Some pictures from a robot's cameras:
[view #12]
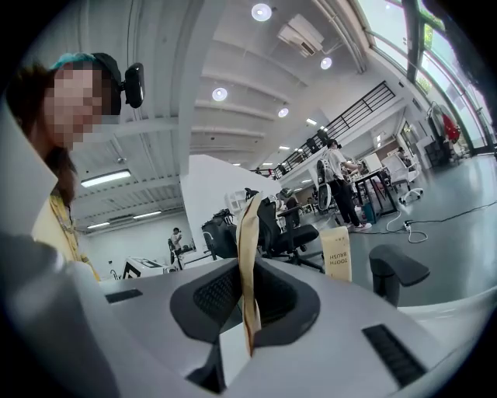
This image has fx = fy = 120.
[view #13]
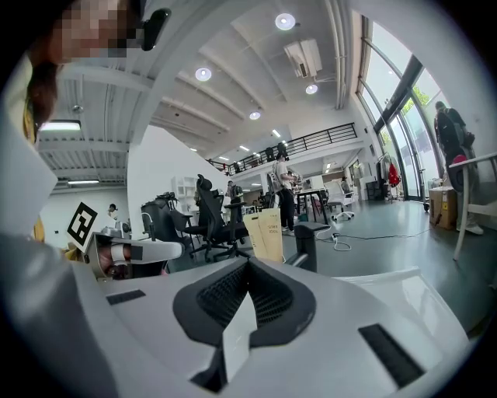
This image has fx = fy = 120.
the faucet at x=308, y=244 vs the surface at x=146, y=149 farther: surface at x=146, y=149
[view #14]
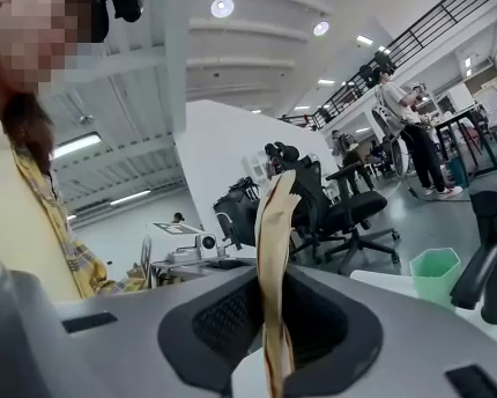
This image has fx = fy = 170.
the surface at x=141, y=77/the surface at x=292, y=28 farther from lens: surface at x=292, y=28
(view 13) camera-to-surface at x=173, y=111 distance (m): 4.3
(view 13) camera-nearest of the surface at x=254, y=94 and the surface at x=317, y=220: surface at x=317, y=220
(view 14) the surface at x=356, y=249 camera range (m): 1.2
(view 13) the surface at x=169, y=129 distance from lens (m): 5.1
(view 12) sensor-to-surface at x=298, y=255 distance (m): 1.2
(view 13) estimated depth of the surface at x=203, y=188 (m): 1.4
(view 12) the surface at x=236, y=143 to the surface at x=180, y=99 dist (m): 6.5
